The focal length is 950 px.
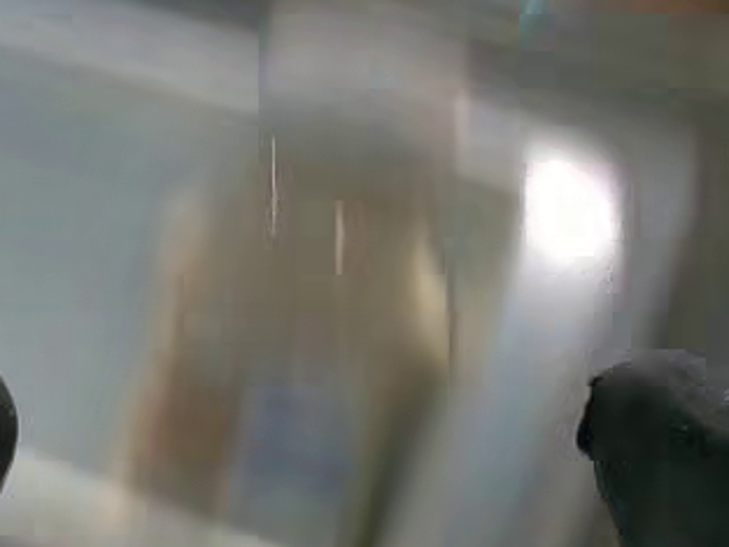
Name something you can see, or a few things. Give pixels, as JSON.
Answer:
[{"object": "blurred bottle", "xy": [301, 324]}]

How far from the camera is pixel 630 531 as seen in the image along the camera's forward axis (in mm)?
97

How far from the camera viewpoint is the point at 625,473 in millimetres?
99

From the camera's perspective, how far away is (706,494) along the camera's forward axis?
0.084m

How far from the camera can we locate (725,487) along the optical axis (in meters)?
0.082

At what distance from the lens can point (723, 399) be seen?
8.8 centimetres
